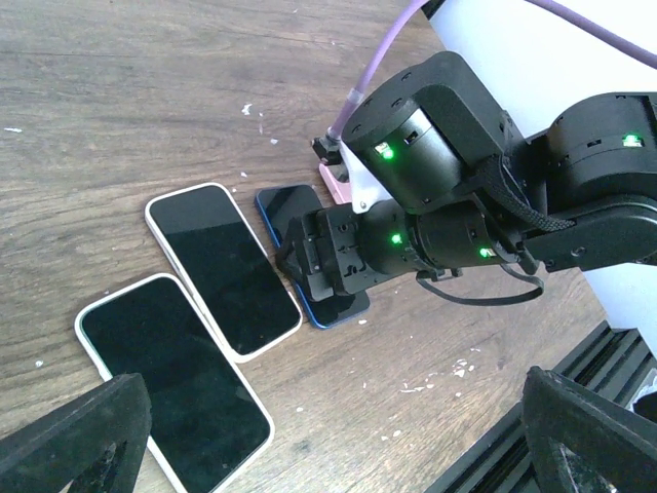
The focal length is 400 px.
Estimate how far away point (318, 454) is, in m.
0.32
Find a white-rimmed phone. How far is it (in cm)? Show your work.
Location: (221, 267)
Edges: (177, 190), (273, 345)
Size in the image = sqrt((273 - 177)^2 + (345 - 190)^2) = 182 px
Real size: about 15.4 cm
Distance from the camera = focal length * real size / size in the image = 400 * 15.4 / 182 = 33.8 cm
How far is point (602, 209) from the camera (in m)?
0.18
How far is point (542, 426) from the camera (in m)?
0.09
